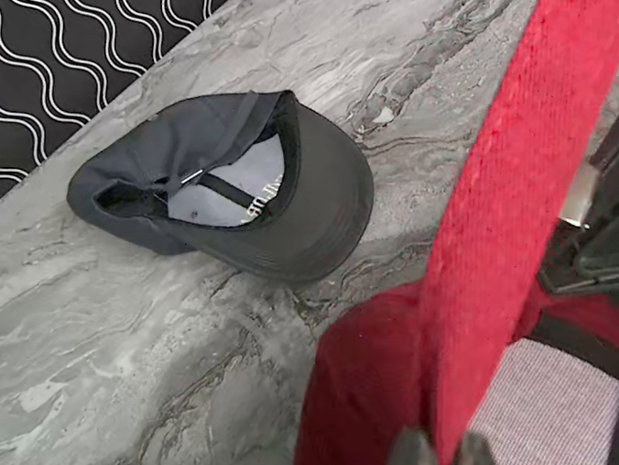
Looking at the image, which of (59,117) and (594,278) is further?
(59,117)

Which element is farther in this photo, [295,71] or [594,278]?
[295,71]

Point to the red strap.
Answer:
(543, 94)

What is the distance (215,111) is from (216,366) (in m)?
0.226

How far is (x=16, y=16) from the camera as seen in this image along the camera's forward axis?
651 millimetres

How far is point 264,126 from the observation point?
2.004ft

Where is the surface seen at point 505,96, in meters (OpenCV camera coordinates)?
(0.030, -0.019, 0.087)

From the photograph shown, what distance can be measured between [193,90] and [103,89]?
10.4 centimetres

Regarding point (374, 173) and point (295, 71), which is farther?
point (295, 71)

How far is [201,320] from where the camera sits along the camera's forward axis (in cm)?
55.3

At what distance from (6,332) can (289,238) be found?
0.250 m

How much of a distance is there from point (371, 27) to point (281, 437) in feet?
1.360

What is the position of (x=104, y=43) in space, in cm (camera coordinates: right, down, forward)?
(-21.7, -20.1, 72.4)

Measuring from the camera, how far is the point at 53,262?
643 mm

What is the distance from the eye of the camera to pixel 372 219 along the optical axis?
0.550 meters

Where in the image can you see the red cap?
(352, 441)

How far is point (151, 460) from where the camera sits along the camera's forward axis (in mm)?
505

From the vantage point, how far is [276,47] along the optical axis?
713 mm

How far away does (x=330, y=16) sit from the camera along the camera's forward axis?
71.5cm
